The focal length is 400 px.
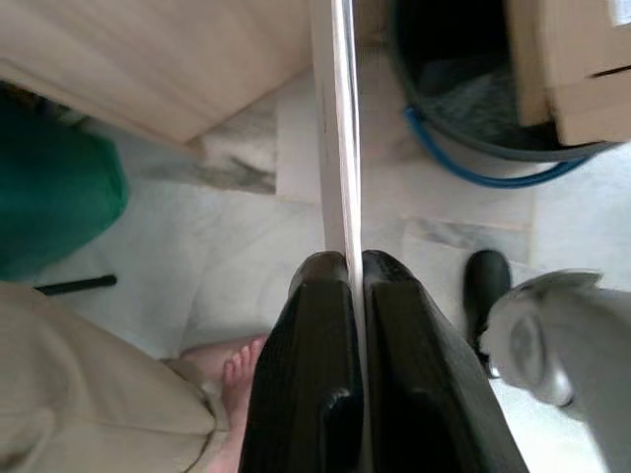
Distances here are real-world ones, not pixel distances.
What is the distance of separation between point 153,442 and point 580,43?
1.660 feet

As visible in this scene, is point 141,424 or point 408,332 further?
point 141,424

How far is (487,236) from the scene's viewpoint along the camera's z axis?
622 millimetres

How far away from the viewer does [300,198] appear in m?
0.704

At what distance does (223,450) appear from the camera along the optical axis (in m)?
0.515

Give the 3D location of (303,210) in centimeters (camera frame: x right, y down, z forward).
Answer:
(-2.9, -4.1, 70.2)

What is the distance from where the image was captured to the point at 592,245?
584 millimetres

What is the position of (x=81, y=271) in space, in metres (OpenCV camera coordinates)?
(-0.514, 0.082, 0.858)

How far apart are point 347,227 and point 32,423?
0.937 feet

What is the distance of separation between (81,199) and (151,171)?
153 millimetres

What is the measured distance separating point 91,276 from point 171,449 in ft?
1.925

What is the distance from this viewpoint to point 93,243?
0.857m

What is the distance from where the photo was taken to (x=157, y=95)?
487mm

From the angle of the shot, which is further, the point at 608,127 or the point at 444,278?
the point at 444,278

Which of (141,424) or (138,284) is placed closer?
(141,424)

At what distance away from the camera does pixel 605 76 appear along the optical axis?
0.321 metres

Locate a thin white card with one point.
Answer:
(337,129)

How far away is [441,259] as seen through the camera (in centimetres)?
63.8
